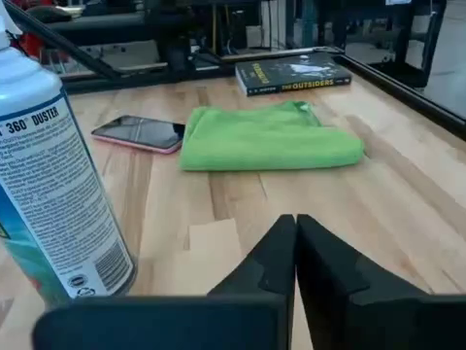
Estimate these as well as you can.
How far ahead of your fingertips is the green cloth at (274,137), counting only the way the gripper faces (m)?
0.30 m
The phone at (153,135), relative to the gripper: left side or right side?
left
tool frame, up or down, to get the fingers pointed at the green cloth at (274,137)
down
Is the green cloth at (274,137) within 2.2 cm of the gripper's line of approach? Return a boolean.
false
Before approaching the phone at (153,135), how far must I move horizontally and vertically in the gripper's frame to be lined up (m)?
left: 0.18 m, down: 0.05 m
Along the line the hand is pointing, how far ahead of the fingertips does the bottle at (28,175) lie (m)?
0.06 m
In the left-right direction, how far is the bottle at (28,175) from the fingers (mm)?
left: 134 mm
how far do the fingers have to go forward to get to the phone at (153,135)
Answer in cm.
35 cm
